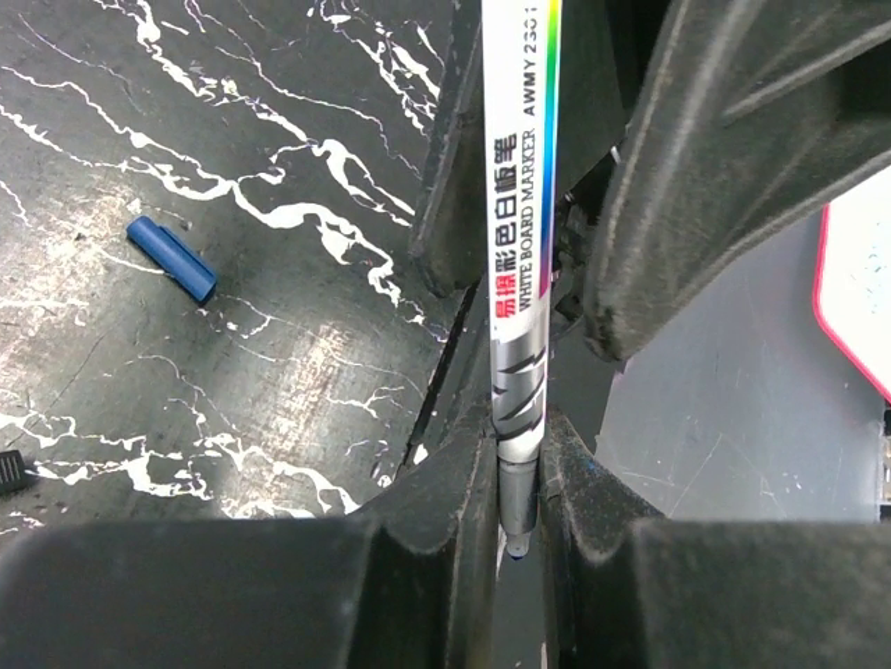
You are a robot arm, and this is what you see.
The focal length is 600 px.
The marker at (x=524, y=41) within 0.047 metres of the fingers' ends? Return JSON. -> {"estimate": false}
